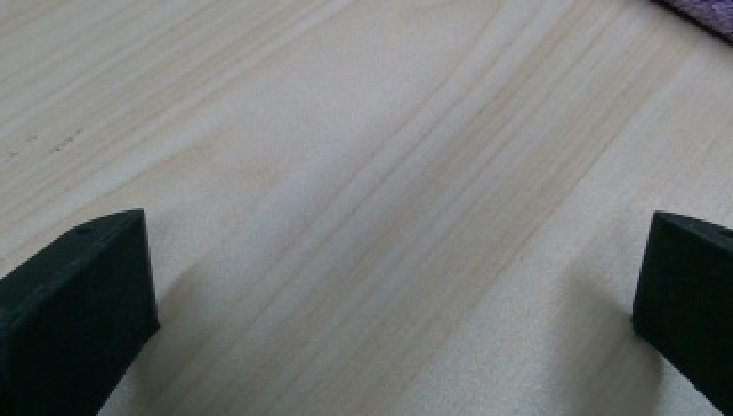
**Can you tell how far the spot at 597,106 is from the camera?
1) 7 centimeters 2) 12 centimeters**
2)

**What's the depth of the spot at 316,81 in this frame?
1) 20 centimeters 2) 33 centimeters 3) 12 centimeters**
3)

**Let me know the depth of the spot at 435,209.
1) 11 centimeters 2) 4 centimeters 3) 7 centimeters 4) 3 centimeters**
1)

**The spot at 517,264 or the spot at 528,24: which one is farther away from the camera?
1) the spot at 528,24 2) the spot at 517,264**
1)

